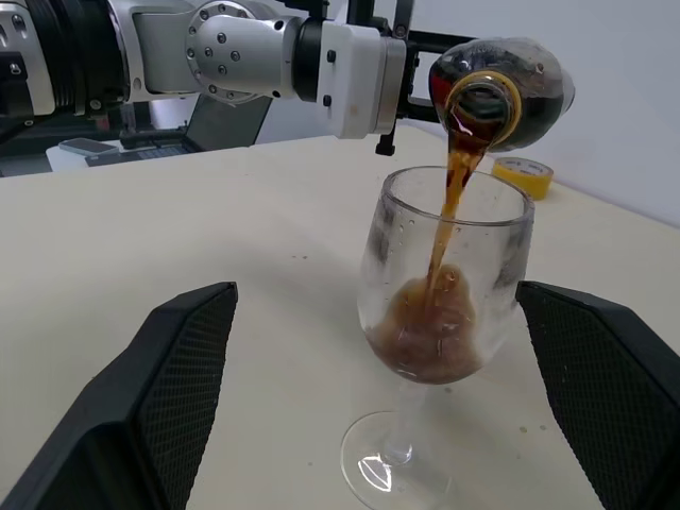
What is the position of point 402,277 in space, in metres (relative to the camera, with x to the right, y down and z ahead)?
(0.027, 0.009, 0.169)

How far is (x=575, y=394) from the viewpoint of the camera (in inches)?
3.14

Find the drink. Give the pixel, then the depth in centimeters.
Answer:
(434, 334), 17.1 centimeters

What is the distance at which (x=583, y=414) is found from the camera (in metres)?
0.077

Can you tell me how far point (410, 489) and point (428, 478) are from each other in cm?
1.3

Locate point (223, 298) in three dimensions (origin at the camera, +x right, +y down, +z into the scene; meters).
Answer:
(-0.024, 0.010, 0.092)

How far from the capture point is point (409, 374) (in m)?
0.182

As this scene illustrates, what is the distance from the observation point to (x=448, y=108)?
178 mm

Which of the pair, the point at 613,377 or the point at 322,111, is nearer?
the point at 613,377

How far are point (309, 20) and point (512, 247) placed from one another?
17.1 centimetres

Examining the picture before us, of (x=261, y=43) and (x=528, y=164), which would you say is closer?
(x=261, y=43)

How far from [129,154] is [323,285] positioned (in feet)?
2.591

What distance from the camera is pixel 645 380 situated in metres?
0.063

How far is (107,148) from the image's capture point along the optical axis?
3.208 feet

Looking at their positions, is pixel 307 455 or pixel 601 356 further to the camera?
pixel 307 455

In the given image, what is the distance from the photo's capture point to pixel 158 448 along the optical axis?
0.062 m

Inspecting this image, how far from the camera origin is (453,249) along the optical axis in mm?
154

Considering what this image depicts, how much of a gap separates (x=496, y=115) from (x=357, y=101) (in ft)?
0.199
